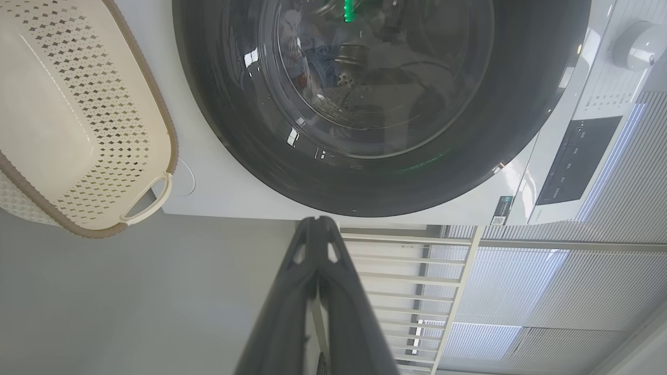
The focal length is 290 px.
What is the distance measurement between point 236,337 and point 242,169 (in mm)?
749

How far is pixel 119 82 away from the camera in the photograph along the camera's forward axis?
399 mm

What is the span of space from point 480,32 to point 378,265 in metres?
1.54

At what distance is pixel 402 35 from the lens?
1.257ft

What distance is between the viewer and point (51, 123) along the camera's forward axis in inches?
15.22

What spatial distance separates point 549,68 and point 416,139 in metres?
0.18

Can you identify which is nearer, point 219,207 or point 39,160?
point 39,160

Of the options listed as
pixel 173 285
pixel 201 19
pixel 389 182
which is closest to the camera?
pixel 201 19

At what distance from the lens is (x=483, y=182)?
1.462 ft

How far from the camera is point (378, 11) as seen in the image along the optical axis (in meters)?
0.37

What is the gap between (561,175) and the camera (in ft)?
1.42

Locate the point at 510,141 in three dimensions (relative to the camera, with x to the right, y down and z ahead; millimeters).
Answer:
(227, -58, 367)

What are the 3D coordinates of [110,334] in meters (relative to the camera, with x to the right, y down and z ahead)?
(-0.387, 0.258, 0.483)

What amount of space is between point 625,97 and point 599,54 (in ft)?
0.26

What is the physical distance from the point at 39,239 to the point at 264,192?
32.7cm

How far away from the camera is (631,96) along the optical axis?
0.36m

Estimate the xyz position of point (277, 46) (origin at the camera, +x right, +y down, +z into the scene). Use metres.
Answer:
(-0.081, -0.203, 0.397)

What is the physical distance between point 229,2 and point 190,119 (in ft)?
0.66

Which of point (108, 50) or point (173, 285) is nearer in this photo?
point (108, 50)

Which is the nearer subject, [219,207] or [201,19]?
[201,19]

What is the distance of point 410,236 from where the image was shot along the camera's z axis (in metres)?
1.55

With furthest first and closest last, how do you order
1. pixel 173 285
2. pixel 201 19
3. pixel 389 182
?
pixel 173 285, pixel 389 182, pixel 201 19

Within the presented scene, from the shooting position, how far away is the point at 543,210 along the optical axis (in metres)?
0.47
